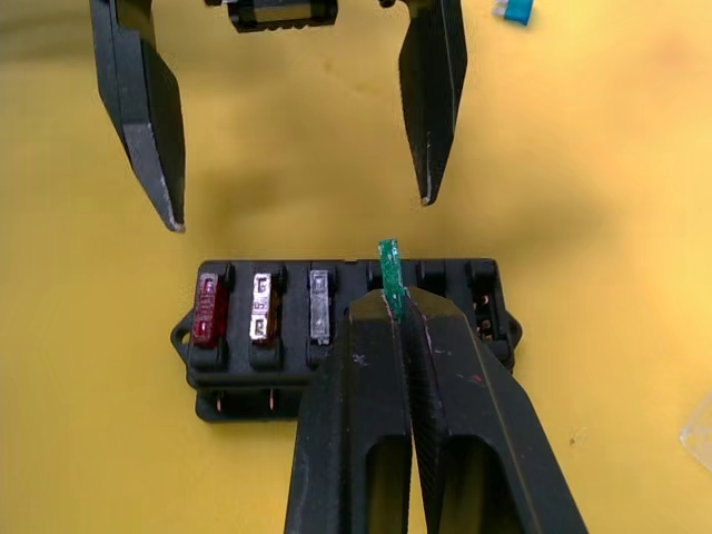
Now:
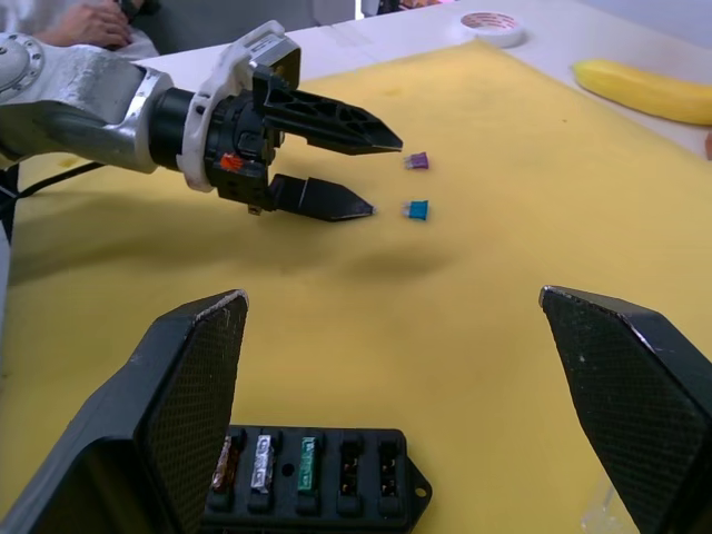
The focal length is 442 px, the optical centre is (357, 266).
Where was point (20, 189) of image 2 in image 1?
out of view
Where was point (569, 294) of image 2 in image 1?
on the gripper
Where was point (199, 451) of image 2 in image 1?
on the gripper
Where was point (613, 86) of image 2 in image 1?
out of view
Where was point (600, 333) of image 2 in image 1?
on the gripper
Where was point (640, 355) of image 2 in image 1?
on the gripper
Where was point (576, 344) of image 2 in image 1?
on the gripper
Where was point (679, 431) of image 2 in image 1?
on the gripper
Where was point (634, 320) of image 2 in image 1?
on the gripper
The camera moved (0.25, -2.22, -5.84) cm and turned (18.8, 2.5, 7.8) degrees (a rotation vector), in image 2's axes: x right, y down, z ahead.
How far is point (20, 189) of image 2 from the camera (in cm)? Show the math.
Same point in image 1: out of view, so can't triangulate
Depth by eye ≈ 34.3 cm
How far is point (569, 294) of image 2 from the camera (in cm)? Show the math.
Same point in image 1: it moves with the camera, so can't triangulate
Depth by eye ≈ 9.4 cm
